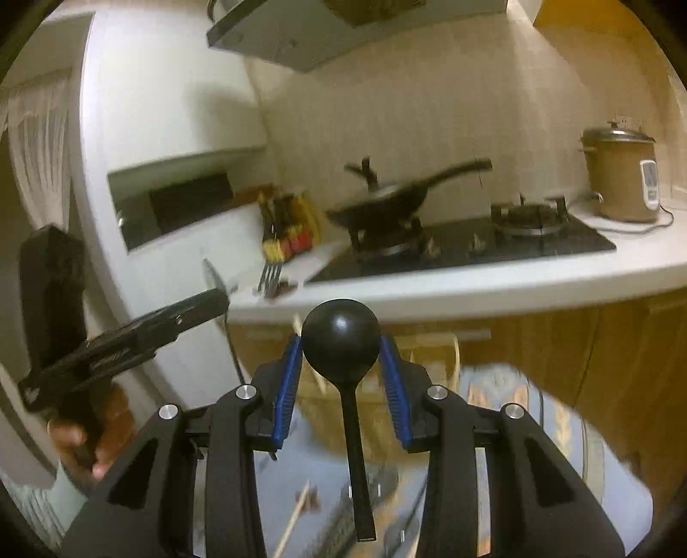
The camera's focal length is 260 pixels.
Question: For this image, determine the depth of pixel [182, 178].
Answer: 95.7 cm.

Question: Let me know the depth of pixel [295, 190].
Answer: 105.5 cm.

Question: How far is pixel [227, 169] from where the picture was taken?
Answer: 119.5 cm.

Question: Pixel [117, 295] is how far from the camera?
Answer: 52.3 cm.

